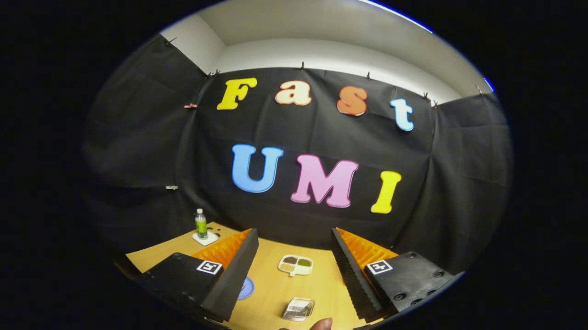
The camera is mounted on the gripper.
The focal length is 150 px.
Taking 40 cm as the threshold, is the point at 313,79 beyond it from the camera?
Yes
How much distance separates the camera from the small divided dish at 295,265? Reply in plain English.
The small divided dish at 295,265 has a depth from the camera of 57.0 cm.
Camera-to-point at 244,86 range? Reply in plain English.
Judging by eye, the point at 244,86 is 89.6 cm from the camera.
